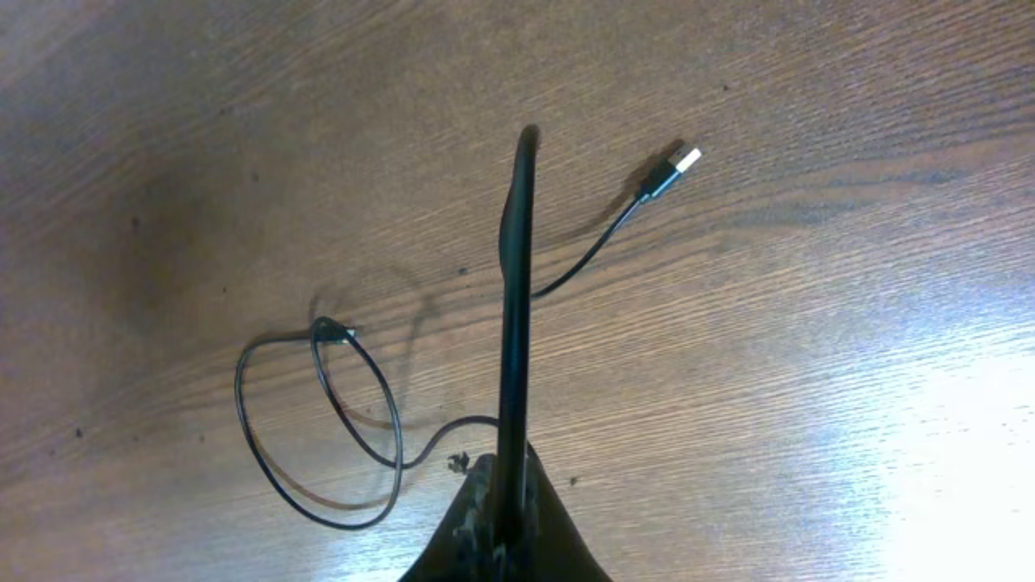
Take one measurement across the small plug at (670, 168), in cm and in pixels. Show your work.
True size ≈ 3.2 cm
Edges: (642, 197), (690, 149)
Size in pixels = √((690 - 642)² + (197 - 149)²) = 68 px
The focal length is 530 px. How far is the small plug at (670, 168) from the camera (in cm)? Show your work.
Distance = focal length · true size / size in pixels = 530 · 3.2 / 68 = 24.9 cm
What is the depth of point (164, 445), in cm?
39.0
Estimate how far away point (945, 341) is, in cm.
23.4
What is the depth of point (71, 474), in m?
0.427
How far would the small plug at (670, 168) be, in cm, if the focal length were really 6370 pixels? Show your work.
Distance = focal length · true size / size in pixels = 6370 · 3.2 / 68 = 299.8 cm
